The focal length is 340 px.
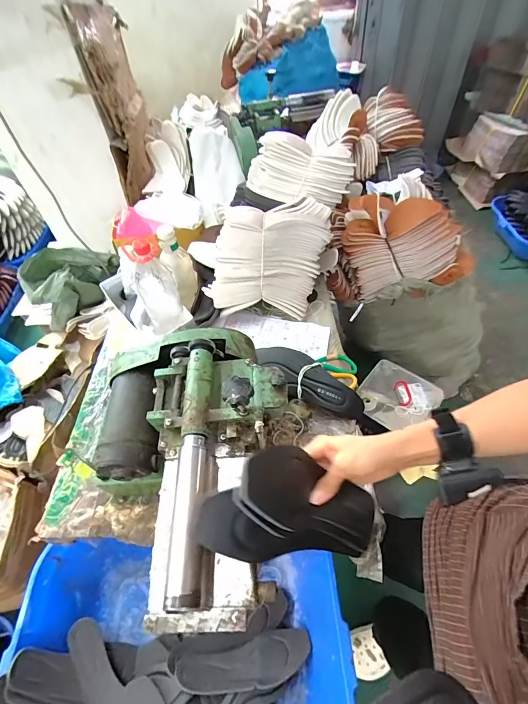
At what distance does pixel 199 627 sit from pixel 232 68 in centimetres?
238.6

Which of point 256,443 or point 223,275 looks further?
point 223,275

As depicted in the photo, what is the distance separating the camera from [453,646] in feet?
1.45

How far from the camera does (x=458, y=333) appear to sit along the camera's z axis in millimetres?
1192

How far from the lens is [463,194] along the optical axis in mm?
2246

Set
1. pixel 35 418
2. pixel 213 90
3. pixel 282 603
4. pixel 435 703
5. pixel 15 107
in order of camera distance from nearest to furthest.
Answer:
pixel 435 703 < pixel 282 603 < pixel 15 107 < pixel 35 418 < pixel 213 90

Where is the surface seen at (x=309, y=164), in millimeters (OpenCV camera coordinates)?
(113, -471, 864)

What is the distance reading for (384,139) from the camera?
1.01 meters

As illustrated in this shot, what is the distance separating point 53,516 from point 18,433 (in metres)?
0.58

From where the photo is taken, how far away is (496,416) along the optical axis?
377 millimetres

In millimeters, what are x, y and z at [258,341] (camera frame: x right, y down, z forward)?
(-15, -27, 854)

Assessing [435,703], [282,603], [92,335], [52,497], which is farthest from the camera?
[92,335]

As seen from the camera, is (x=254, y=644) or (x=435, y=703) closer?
(x=435, y=703)

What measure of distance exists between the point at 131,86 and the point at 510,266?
6.278 feet

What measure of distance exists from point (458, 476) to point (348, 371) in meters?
0.42

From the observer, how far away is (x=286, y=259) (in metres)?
0.81

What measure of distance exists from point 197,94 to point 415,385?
7.399ft

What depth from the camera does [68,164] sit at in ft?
3.27

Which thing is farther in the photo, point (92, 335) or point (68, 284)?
point (92, 335)

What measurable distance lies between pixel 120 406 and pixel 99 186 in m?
0.82

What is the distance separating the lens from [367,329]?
49.17 inches

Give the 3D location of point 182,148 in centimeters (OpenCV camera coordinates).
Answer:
(-25.4, -63.2, 107.2)

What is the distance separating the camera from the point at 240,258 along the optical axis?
801mm
